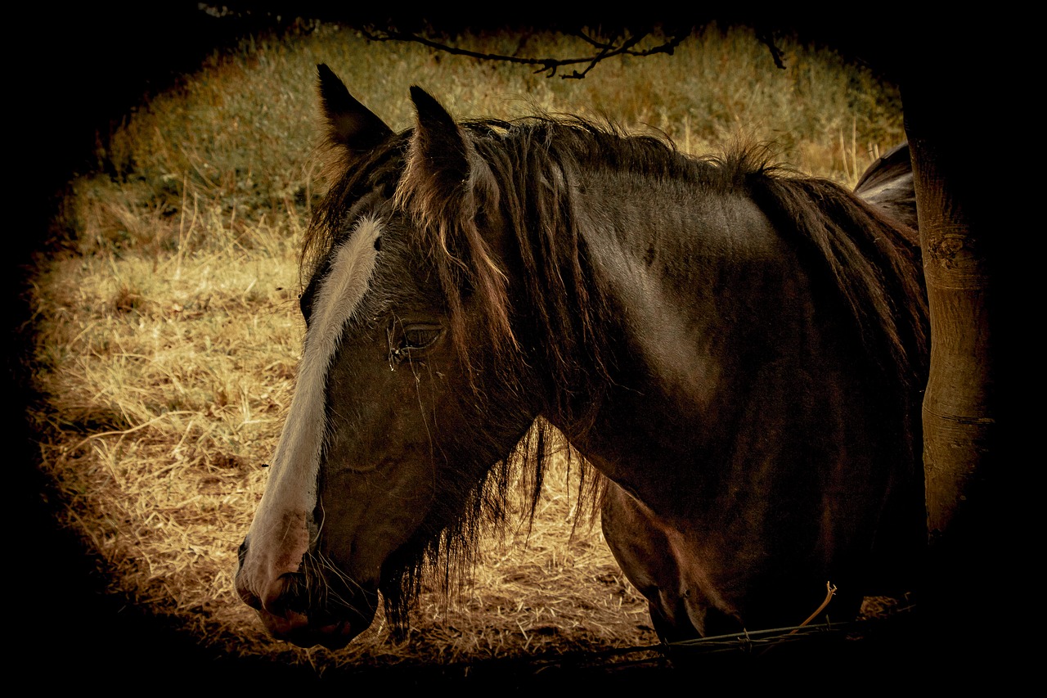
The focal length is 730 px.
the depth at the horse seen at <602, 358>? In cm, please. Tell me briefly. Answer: I'd estimate 109.7 centimetres.
